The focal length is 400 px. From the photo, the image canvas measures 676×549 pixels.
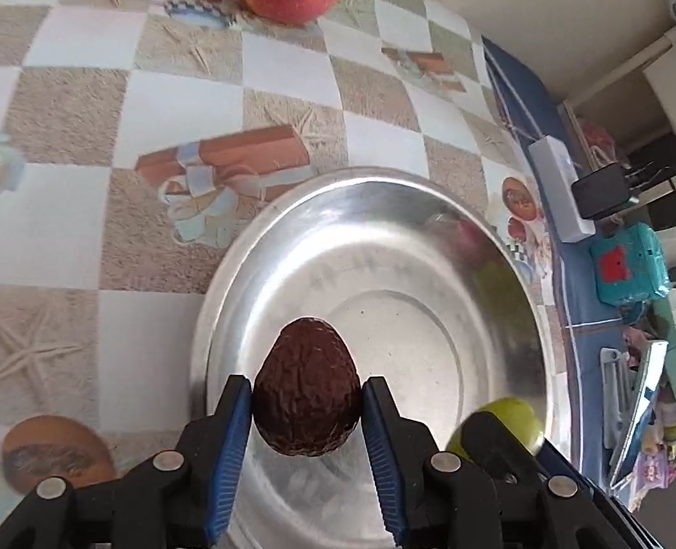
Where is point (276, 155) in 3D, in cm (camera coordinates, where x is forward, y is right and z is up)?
(21.1, -3.3, 6.6)

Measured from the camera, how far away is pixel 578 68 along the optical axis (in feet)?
1.64

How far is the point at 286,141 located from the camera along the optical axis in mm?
215

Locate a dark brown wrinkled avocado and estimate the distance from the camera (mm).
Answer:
(306,386), 114 mm

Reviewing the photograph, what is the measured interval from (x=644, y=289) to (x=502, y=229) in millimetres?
225

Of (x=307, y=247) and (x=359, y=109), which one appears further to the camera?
(x=359, y=109)

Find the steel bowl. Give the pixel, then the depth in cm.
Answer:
[425, 228], 23.8 cm

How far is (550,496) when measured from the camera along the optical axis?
2.62 inches

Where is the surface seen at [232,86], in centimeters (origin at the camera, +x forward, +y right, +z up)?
(20.7, -5.9, 11.0)

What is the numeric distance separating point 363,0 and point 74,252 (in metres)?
0.34

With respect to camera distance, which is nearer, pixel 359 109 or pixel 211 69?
pixel 211 69

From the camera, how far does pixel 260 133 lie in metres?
0.21

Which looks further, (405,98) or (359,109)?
(405,98)

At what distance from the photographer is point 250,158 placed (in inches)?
7.99

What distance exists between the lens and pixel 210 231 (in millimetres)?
184

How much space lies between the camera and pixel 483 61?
1.294 ft

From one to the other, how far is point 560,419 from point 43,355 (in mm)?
367

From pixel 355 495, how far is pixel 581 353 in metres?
0.28

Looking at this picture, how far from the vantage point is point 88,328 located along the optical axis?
14.4cm
